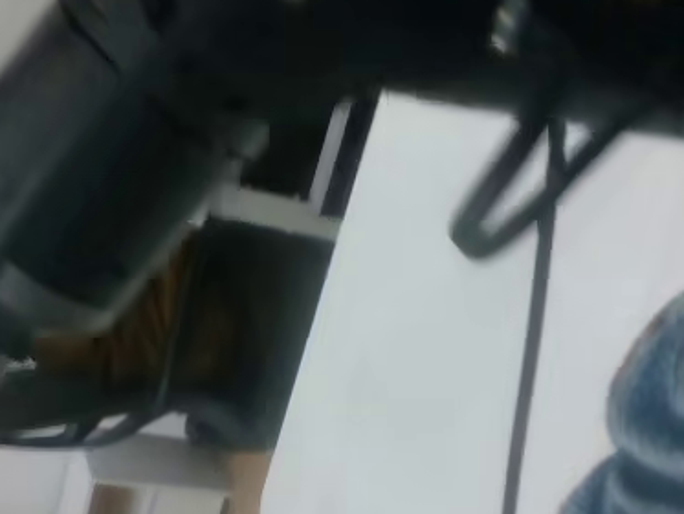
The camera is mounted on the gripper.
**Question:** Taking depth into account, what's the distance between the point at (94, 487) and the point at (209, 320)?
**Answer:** 1.30 metres

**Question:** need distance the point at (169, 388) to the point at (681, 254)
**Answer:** 1.61 metres

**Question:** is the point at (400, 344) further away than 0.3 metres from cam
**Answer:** Yes

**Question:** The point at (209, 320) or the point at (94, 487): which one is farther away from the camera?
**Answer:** The point at (94, 487)

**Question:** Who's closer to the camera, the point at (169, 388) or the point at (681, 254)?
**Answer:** The point at (681, 254)

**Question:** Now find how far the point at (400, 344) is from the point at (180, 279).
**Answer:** 1.29 metres

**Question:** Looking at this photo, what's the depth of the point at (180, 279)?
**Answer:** 1.93 metres

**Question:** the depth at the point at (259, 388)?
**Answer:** 2.05 metres

